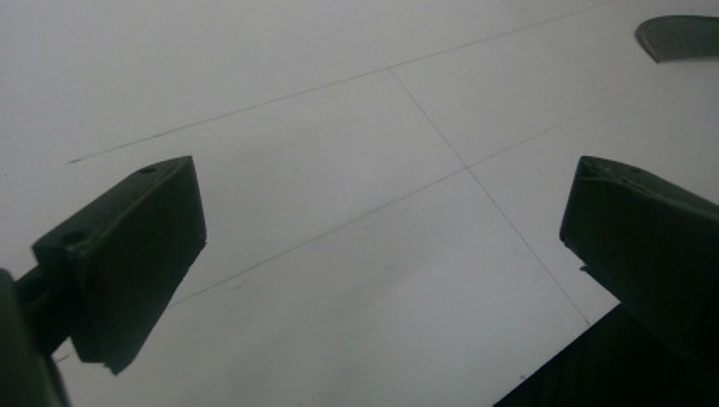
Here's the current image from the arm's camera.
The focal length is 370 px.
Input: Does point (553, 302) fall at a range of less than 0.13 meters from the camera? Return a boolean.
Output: false
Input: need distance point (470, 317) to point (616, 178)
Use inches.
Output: 4.9 inches
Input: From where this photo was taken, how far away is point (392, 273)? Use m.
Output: 0.184 meters
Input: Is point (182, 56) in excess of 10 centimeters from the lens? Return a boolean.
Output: true
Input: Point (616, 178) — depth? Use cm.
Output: 7.1 centimeters
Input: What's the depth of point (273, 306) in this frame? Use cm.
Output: 16.6 centimeters
